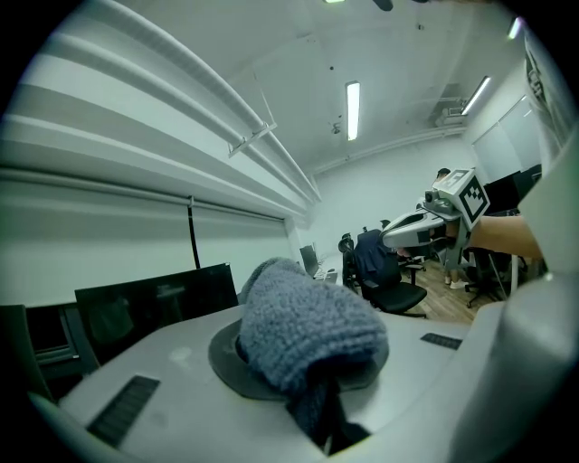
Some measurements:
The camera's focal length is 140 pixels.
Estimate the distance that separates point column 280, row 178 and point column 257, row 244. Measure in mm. 821 millimetres
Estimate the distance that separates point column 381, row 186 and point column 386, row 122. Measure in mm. 1408 millimetres
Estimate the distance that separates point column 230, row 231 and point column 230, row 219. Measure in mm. 142 millimetres
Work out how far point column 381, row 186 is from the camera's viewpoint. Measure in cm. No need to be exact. 260 centimetres
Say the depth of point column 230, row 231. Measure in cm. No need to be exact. 128 centimetres
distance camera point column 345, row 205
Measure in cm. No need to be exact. 289 centimetres
